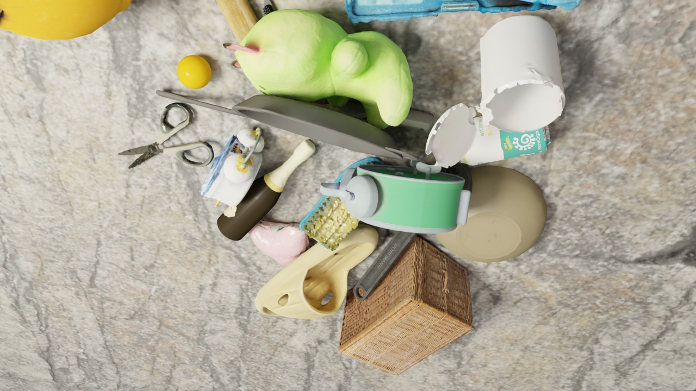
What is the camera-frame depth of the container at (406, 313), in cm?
74.9
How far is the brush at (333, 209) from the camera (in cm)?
66.4
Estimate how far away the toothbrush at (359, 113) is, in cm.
60.6
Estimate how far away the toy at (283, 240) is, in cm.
75.1
